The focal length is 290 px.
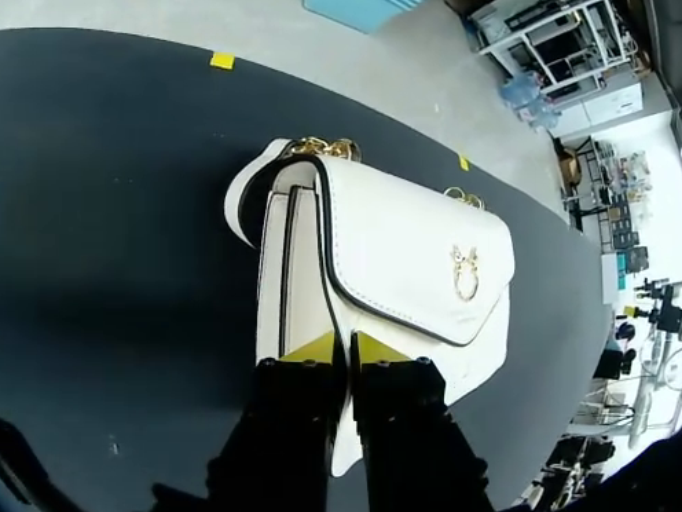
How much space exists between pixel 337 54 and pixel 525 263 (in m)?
1.383

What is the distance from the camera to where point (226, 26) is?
892mm

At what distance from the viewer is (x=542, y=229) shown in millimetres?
460

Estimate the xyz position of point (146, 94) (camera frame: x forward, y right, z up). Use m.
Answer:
(0.130, -0.122, 0.097)

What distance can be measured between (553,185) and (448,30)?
2682 mm

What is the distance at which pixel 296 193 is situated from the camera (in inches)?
4.78

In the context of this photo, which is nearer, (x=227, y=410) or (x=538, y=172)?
(x=227, y=410)

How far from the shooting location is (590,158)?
368.3cm

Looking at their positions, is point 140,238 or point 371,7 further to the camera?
point 371,7

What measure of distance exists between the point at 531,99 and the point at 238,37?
303.5 cm

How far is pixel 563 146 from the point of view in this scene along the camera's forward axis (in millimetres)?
3935

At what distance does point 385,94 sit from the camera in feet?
4.621

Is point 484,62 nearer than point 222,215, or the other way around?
point 222,215

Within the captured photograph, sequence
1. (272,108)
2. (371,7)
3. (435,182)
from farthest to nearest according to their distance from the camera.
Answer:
(371,7) → (435,182) → (272,108)

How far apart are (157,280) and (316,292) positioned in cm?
8.9

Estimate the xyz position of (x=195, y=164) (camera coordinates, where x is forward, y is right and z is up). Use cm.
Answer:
(14.9, -8.5, 5.2)

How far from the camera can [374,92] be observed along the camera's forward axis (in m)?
1.363

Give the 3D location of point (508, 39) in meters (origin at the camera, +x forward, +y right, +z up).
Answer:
(1.987, 1.726, 2.173)

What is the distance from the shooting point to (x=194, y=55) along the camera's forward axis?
0.479 ft

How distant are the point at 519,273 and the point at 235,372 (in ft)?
1.280

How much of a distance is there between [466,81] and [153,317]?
9.127ft

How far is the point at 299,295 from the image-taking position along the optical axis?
12.0cm

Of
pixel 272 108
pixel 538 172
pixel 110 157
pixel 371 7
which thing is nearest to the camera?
pixel 110 157
